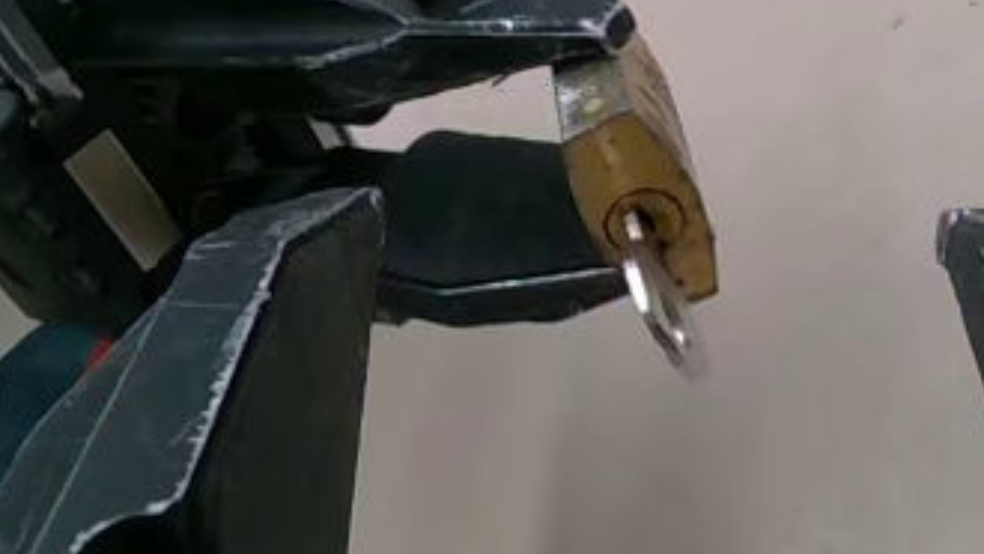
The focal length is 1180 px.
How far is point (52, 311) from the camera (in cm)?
15.5
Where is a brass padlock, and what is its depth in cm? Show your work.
Pixel: (624, 141)
Endpoints: (588, 225), (699, 193)
Apparent span = √((699 - 588)² + (225 - 193)²) = 116 px
Real span ≈ 1.1 cm
Depth = focal length · real span / apparent span = 1180 · 1.1 / 116 = 11.2 cm
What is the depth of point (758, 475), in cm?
21.6
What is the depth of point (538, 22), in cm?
11.5
